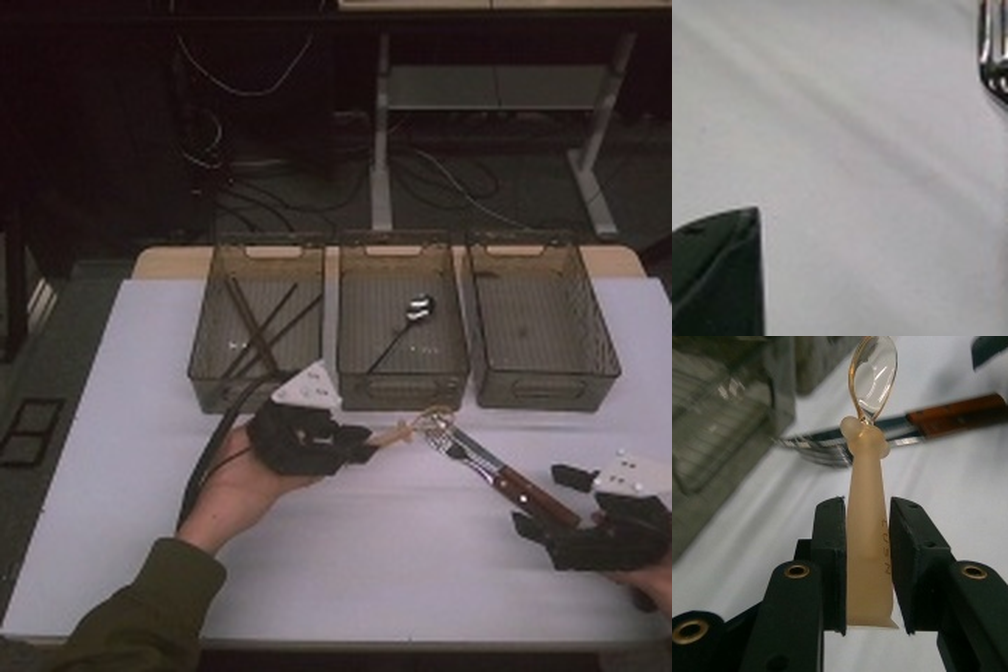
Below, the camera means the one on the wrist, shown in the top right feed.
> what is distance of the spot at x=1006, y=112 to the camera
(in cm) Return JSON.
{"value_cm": 18.8}
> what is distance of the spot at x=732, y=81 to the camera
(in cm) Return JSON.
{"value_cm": 22.2}
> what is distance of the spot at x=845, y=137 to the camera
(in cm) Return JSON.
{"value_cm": 19.4}
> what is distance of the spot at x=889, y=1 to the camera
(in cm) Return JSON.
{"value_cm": 23.9}
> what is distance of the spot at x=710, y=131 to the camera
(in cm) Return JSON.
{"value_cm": 20.7}
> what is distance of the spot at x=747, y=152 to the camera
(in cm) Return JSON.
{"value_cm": 19.7}
